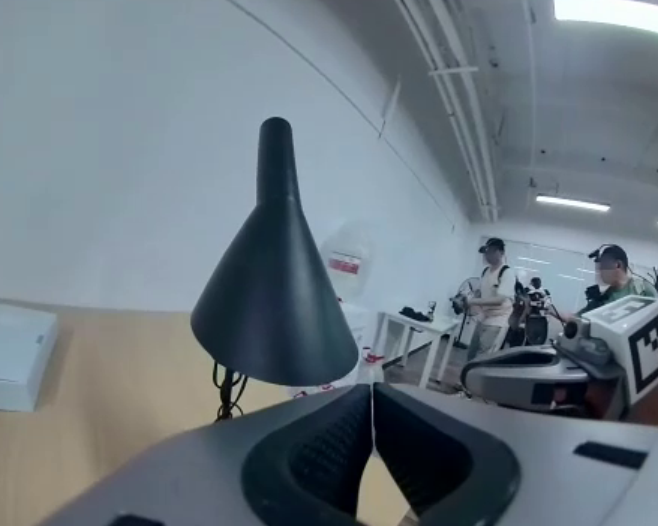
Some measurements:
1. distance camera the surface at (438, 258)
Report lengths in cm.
300.8 cm.
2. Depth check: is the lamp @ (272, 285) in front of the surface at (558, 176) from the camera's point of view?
Yes.
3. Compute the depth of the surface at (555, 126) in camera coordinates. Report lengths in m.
1.958 m.
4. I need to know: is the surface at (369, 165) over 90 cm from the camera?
Yes.
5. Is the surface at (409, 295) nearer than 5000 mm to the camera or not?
Yes.
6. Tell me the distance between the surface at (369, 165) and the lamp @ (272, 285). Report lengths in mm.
1634 mm.
